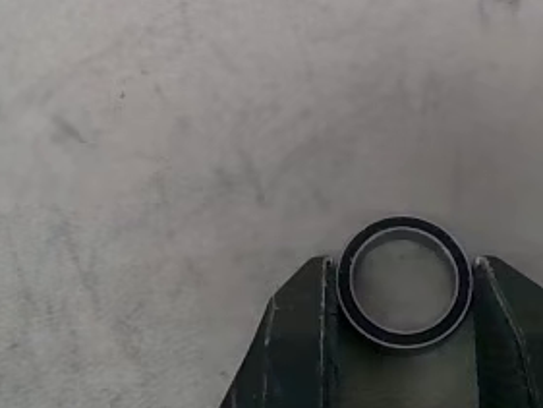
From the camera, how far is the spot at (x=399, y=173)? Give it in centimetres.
11.3
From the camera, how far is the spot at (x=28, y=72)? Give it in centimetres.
12.1
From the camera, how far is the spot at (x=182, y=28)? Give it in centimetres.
12.4
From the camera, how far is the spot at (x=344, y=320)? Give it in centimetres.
10.2
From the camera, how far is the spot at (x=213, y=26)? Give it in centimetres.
12.4
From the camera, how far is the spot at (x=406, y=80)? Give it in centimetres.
12.0
